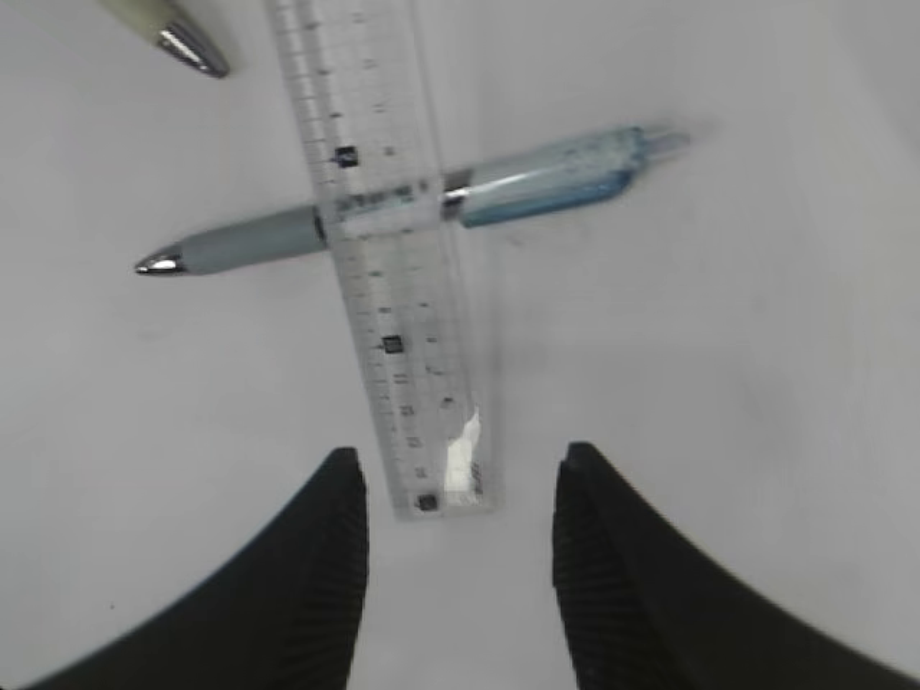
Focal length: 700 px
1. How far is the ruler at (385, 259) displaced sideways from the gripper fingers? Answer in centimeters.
left 1.7 cm
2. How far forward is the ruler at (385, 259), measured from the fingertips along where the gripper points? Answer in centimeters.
7.9 cm
